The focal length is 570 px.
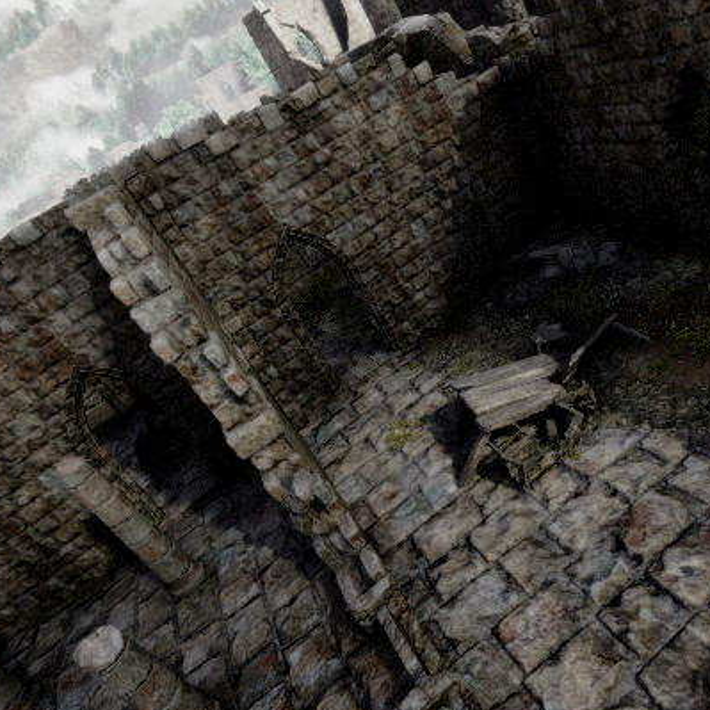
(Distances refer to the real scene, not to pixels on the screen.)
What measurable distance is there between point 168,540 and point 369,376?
595cm

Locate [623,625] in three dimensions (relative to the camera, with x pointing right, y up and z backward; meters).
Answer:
(3.19, -3.20, -6.35)

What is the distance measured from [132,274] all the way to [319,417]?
6.74 meters

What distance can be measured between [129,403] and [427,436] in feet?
49.4

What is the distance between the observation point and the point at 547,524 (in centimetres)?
816

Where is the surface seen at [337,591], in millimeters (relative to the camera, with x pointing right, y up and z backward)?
(-227, -3865, -9460)

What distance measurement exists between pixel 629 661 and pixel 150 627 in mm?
8817

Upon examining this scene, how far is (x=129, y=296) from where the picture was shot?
848 cm

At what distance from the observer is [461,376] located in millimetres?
12644

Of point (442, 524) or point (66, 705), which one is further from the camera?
point (66, 705)

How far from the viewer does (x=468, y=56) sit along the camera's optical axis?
15.2 meters

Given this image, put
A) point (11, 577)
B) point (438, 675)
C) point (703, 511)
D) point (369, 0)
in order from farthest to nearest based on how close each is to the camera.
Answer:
point (369, 0) > point (11, 577) > point (703, 511) > point (438, 675)

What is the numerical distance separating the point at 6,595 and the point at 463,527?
10662 mm

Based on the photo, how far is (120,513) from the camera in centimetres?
1081

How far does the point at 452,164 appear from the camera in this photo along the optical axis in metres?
14.0

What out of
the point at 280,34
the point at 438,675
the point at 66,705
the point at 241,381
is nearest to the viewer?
the point at 438,675

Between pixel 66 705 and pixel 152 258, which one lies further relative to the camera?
pixel 66 705

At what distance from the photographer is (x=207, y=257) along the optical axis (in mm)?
12920

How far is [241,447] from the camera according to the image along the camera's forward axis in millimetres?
8590

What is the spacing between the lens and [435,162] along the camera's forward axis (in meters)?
13.8

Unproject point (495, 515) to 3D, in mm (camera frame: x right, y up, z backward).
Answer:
(2280, -2556, -8867)

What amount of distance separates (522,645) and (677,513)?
267cm
